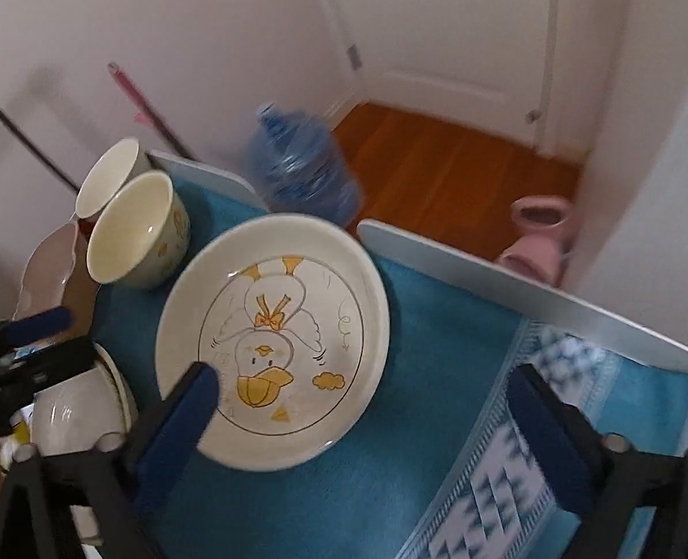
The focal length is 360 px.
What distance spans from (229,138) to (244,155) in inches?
3.88

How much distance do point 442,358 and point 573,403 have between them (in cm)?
9.3

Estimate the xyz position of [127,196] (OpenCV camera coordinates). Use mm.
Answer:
(-233, -86, 319)

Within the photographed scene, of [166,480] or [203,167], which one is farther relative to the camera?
[203,167]

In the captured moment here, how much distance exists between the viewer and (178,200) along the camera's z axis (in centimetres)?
29.7

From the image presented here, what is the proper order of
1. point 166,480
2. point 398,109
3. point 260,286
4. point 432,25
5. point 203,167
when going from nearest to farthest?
1. point 166,480
2. point 260,286
3. point 203,167
4. point 432,25
5. point 398,109

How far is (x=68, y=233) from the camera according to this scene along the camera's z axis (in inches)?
14.18

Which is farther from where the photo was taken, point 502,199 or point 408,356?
point 502,199

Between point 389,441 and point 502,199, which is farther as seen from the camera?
point 502,199

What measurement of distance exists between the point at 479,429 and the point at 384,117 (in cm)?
142.2

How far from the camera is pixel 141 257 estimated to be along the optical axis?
0.27 m

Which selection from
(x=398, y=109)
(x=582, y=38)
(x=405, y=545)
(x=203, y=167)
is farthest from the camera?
(x=398, y=109)

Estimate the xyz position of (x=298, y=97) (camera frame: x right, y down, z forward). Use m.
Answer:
(-0.179, -0.685, 1.200)

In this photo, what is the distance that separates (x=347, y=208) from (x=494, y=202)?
0.49 m

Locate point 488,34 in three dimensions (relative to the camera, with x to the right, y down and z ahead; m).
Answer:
(0.444, -0.762, 0.840)

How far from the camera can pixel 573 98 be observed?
2.820ft

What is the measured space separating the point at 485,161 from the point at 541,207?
71.1cm

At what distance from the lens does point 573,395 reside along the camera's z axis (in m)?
0.18

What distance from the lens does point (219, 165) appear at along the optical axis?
1.08 m

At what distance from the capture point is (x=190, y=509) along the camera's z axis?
22.3cm

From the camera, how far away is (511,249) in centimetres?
55.9

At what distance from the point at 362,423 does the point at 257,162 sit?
900 mm

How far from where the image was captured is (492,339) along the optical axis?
21.0 cm
